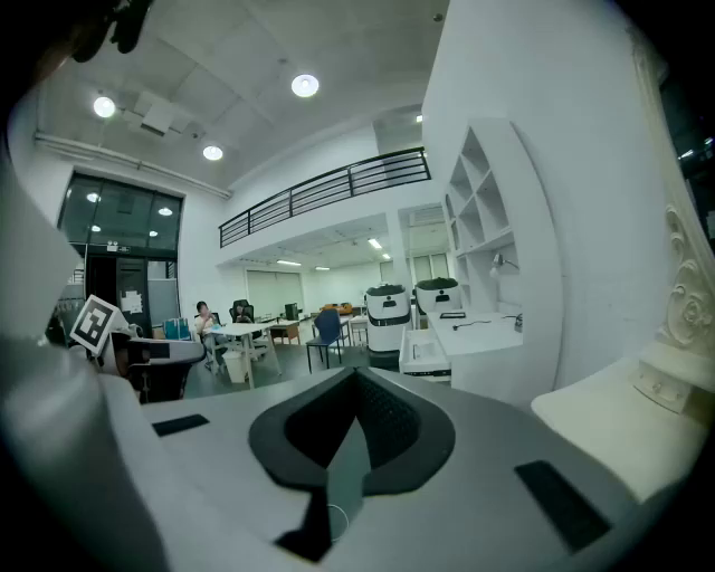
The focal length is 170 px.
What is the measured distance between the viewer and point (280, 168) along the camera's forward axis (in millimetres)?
3801

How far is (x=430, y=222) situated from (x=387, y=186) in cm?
152.6

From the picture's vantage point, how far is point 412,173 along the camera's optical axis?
274.2 cm

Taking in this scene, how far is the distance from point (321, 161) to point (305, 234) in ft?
6.24

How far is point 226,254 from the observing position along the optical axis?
167.71 inches

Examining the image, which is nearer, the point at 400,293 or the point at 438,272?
the point at 400,293

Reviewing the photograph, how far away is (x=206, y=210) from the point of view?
4058mm

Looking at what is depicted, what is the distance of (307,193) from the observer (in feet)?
11.40

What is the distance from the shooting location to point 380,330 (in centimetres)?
208.0

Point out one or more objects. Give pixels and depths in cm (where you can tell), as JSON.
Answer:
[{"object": "drawer", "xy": [423, 356], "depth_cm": 92.5}, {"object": "ornate white desk", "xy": [637, 407]}]

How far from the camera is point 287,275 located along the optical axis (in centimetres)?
682.4

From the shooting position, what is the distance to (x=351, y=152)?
3.22m

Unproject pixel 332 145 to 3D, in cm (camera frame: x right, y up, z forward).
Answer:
(-58.0, 340.9, 335.6)

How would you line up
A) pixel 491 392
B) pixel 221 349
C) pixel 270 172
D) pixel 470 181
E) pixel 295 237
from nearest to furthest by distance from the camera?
1. pixel 491 392
2. pixel 470 181
3. pixel 221 349
4. pixel 295 237
5. pixel 270 172

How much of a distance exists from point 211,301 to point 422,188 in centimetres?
615.5

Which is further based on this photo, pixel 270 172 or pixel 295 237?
pixel 270 172

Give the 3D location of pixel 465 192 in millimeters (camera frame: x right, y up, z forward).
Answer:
(920, 795, 1171)

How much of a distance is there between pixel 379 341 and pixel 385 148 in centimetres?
449.2
